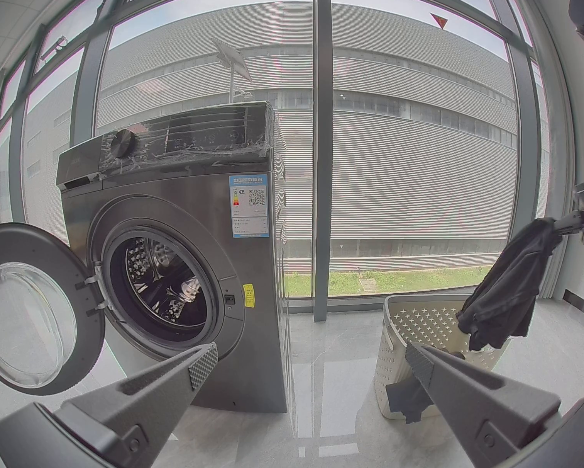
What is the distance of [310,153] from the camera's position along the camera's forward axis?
3.048 ft

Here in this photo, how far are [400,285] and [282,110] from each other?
119.1 cm

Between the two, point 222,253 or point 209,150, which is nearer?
point 209,150

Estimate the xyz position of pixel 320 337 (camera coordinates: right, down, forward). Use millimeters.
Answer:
(135, 504, 898)

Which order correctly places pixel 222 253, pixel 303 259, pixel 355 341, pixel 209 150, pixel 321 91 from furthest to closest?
pixel 303 259
pixel 355 341
pixel 321 91
pixel 222 253
pixel 209 150

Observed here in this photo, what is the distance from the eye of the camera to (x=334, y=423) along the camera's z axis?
47.4cm

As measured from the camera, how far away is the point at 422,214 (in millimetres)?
1008

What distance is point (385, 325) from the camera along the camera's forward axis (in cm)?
51.4

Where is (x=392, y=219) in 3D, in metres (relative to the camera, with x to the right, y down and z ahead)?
(0.550, -0.083, 1.022)

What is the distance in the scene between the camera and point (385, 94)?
84.5cm

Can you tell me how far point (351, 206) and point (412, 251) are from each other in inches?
19.07

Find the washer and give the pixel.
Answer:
(192, 273)

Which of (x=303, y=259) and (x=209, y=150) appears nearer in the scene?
(x=209, y=150)

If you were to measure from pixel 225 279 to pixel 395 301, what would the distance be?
1.721 ft

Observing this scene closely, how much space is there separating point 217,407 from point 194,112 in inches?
32.29

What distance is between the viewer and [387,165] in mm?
951

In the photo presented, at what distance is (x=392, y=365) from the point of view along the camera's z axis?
438 mm

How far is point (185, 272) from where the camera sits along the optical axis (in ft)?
1.518
